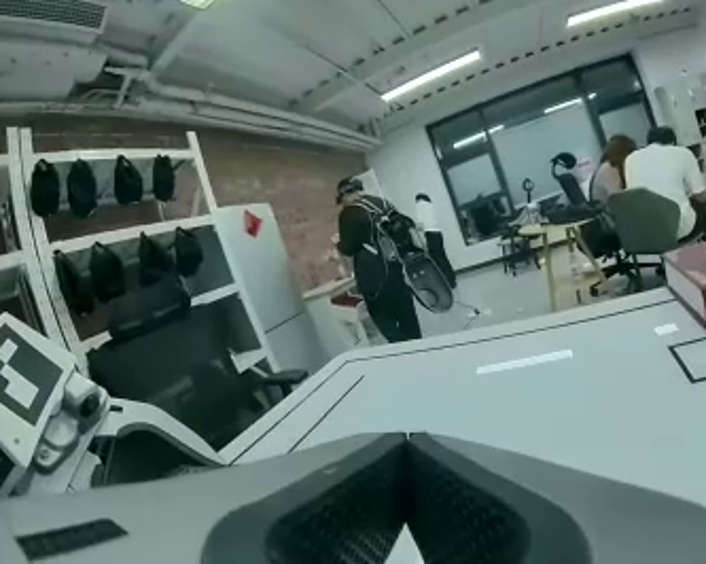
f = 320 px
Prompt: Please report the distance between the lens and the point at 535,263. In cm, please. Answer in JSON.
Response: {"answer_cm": 353.4}

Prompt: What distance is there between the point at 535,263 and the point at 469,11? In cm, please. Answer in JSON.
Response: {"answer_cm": 295.1}

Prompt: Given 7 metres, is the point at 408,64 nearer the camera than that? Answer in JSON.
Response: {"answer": true}

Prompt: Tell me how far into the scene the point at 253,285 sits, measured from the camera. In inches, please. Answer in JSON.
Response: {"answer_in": 82.0}

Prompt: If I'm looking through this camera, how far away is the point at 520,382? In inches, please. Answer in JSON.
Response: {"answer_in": 11.8}

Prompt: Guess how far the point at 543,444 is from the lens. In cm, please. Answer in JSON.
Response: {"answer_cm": 20.6}

